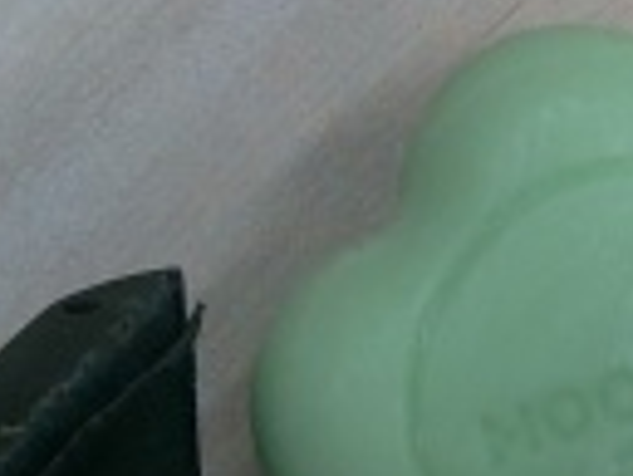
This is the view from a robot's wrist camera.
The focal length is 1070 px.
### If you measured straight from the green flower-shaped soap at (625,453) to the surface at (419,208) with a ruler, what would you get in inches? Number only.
1.0

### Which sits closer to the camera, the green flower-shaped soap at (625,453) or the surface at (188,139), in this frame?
green flower-shaped soap at (625,453)

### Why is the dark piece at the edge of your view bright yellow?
It isn't yellow; it's nearly black.

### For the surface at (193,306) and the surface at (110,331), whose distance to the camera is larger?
surface at (193,306)

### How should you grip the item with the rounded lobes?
Gently but firmly, around its sides.

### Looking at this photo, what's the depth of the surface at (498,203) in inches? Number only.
3.3

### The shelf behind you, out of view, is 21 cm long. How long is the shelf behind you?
21 cm

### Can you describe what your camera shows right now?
I see a pale green, rounded-lobed object with raised or pressed lettering on the right, resting on a light greyish surface. A dark, worn-looking piece, probably part of my gripper, pokes in at the lower left. The picture is rather blurry.

